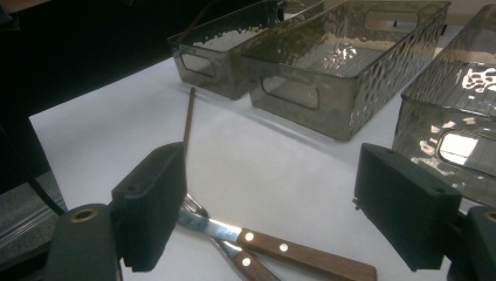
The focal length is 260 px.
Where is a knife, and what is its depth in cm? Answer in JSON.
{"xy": [329, 265], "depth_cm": 17.3}
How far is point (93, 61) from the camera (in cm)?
101.5
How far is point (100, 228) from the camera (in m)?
0.058
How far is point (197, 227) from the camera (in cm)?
22.1
